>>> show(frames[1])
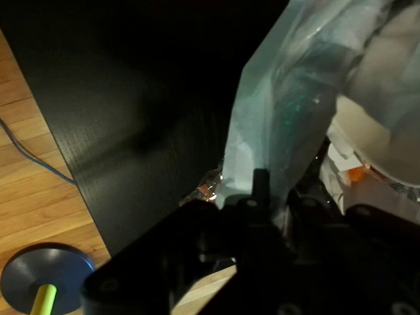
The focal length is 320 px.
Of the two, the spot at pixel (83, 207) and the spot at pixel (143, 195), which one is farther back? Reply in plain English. Checking the spot at pixel (83, 207) against the spot at pixel (143, 195), the farther from the camera turns out to be the spot at pixel (83, 207).
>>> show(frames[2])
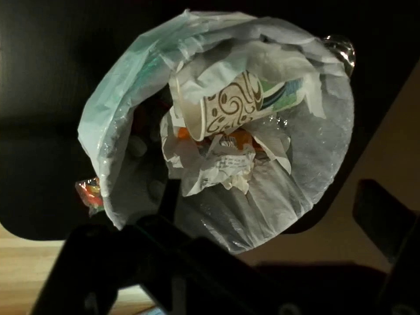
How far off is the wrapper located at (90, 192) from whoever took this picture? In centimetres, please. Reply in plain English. In camera coordinates, the wrapper located at (90, 192) has a depth of 59.7cm.
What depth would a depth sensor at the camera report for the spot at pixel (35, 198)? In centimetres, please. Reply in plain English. The estimated depth of the spot at pixel (35, 198) from the camera is 57.9cm.
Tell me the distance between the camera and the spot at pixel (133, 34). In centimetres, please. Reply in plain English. Seen from the camera, the spot at pixel (133, 34) lies at a depth of 48.7cm.
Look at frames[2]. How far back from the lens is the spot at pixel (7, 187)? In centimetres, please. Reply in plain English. The distance between the camera and the spot at pixel (7, 187) comes out to 55.0cm.
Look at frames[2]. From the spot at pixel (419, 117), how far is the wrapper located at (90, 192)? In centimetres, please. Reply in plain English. The straight-line distance between the spot at pixel (419, 117) and the wrapper located at (90, 192) is 71.8cm.
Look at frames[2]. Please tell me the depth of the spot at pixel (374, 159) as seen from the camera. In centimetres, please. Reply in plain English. Looking through the camera, the spot at pixel (374, 159) is about 81.0cm away.
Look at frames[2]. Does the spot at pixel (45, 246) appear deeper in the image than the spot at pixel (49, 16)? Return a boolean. True
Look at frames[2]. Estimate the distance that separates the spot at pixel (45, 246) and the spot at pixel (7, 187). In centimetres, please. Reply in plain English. As the crow flies, the spot at pixel (45, 246) to the spot at pixel (7, 187) is 121.9cm.
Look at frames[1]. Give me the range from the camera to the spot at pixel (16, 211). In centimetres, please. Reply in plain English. Looking through the camera, the spot at pixel (16, 211) is about 113.4cm away.
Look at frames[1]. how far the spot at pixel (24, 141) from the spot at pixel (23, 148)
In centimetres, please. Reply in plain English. Between the spot at pixel (24, 141) and the spot at pixel (23, 148), the distance is 2.5cm.
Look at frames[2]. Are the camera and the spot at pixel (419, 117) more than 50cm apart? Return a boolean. True
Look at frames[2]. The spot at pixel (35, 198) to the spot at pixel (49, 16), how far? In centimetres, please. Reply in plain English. A straight line from the spot at pixel (35, 198) to the spot at pixel (49, 16) would be 31.7cm long.
